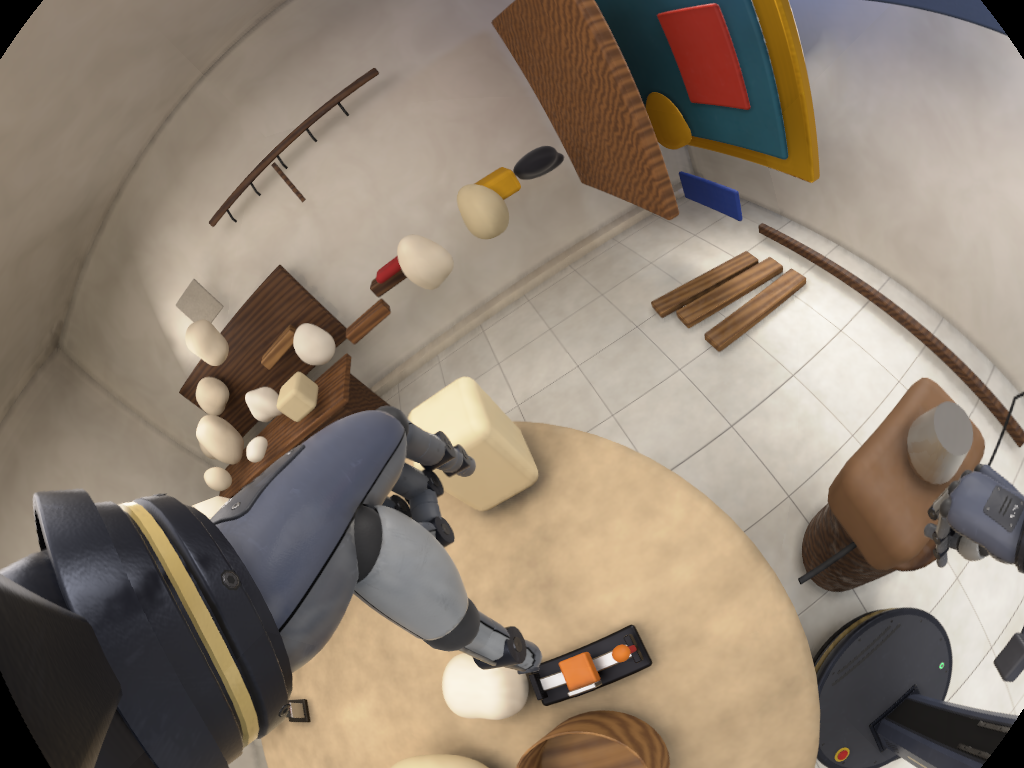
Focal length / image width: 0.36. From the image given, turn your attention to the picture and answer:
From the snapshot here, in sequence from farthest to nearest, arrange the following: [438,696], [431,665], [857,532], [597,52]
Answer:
1. [597,52]
2. [431,665]
3. [438,696]
4. [857,532]

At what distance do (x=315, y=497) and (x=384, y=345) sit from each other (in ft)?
9.025

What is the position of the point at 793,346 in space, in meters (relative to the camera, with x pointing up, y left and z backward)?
(0.178, -1.333, -1.368)

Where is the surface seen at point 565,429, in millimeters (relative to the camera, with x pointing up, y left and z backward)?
(-109, -128, -866)

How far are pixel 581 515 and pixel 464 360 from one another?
1923 millimetres

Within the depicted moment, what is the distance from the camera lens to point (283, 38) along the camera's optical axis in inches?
42.99

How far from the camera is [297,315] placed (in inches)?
82.24

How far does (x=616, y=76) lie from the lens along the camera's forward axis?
38.31 inches

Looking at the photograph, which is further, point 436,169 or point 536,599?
point 436,169

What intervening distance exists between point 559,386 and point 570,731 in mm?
1689

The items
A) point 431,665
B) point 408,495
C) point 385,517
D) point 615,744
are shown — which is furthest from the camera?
point 431,665

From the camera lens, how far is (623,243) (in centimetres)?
242.9

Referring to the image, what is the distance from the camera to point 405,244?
164.5 centimetres

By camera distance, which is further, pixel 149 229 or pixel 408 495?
pixel 149 229

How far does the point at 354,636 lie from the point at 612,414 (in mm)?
1413

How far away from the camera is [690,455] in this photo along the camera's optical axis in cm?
138.6

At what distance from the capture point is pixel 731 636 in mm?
431

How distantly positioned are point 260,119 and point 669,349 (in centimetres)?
267.3

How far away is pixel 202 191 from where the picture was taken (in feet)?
4.818

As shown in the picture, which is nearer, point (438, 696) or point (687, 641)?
point (687, 641)

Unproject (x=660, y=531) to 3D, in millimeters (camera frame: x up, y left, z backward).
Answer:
(-278, -280, -612)

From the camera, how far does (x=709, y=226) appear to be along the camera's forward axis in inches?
82.54

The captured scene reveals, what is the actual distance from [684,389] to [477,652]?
1.677m
